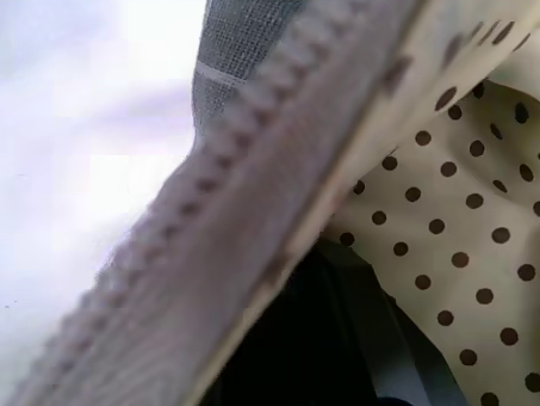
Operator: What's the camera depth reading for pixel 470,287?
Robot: The depth is 9.1 cm.
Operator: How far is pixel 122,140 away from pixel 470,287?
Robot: 13.8 cm
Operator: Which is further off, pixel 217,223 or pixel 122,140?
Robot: Pixel 122,140 is further.
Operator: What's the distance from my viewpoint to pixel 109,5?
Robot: I'd say 19.9 cm.
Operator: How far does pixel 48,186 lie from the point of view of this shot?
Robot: It's roughly 16.2 cm from the lens.
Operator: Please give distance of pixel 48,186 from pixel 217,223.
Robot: Around 13.0 cm, point to point.
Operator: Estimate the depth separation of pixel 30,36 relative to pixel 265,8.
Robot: 10.7 cm more distance.
